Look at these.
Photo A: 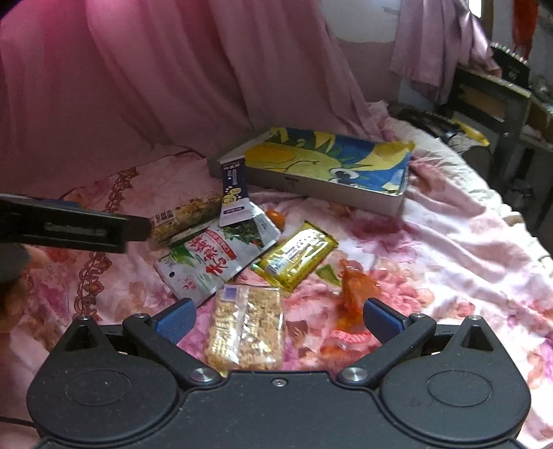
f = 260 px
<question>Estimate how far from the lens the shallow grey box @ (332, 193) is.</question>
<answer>Approximately 386mm.</answer>
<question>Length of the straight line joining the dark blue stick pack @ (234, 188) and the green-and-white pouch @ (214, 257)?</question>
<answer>Approximately 118mm.</answer>
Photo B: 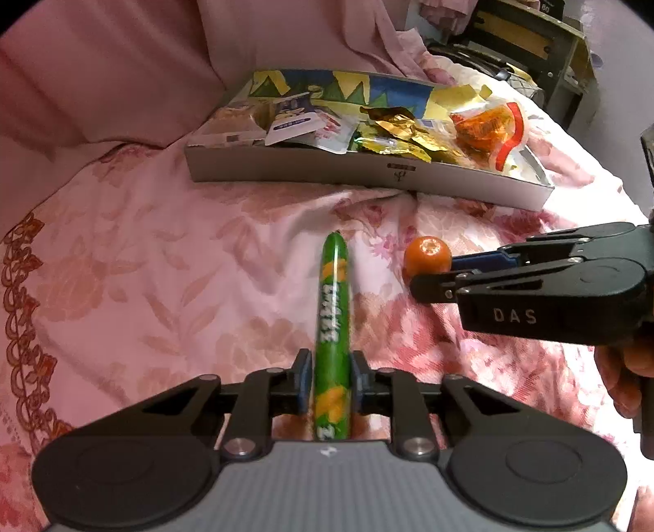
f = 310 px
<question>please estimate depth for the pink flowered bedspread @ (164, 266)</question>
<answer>Approximately 186mm.</answer>
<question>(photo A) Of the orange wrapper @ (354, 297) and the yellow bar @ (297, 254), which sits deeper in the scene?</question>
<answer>The yellow bar.</answer>
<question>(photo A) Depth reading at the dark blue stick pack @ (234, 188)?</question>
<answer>Approximately 371mm.</answer>
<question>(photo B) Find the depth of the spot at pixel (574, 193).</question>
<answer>Approximately 325mm.</answer>
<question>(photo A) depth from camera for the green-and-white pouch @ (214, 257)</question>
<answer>Approximately 303mm.</answer>
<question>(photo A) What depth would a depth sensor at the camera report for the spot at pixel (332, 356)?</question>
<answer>Approximately 236mm.</answer>
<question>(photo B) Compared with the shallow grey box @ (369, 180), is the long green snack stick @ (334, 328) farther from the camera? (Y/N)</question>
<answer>N.</answer>
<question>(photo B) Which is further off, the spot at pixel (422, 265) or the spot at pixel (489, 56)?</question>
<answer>The spot at pixel (489, 56).</answer>
